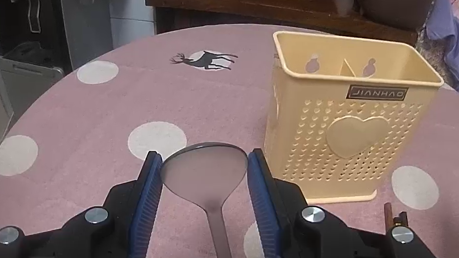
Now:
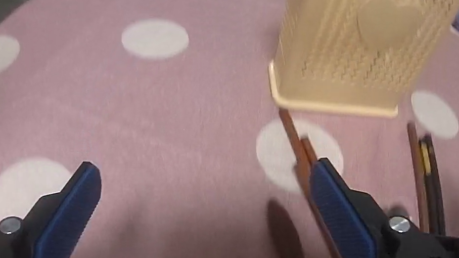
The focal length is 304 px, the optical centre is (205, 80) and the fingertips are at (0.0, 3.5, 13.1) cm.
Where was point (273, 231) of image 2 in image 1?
out of view
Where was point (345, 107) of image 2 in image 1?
[324, 198]
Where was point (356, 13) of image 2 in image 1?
[324, 133]
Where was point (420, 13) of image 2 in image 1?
[386, 122]
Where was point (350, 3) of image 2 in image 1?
[318, 127]
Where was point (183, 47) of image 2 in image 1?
[182, 148]
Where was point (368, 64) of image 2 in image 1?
[341, 166]
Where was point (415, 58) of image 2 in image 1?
[388, 152]
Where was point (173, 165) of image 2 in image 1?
out of view
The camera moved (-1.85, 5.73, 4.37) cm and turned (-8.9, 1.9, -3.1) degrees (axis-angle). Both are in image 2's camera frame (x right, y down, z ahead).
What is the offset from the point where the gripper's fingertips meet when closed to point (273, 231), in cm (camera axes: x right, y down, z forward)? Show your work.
In image 1: out of view, so can't triangulate
Estimated depth: about 17.1 cm
Right of the camera: about 4.3 cm
Down from the camera: about 9.5 cm
Offset = (right, down, depth) - fingertips = (4.3, 9.5, 17.1) - (0.0, 3.5, 13.1) = (4.3, 6.0, 4.0) cm
Between the fingers? no
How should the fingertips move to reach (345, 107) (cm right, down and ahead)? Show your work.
In image 1: (324, 198)
Lens distortion: too large to triangulate
Estimated depth: about 25.0 cm
Right of the camera: about 12.6 cm
Down from the camera: about 2.4 cm
Offset = (right, down, depth) - fingertips = (12.6, 2.4, 25.0) - (0.0, 3.5, 13.1) = (12.6, -1.1, 11.9) cm
Between the fingers? no
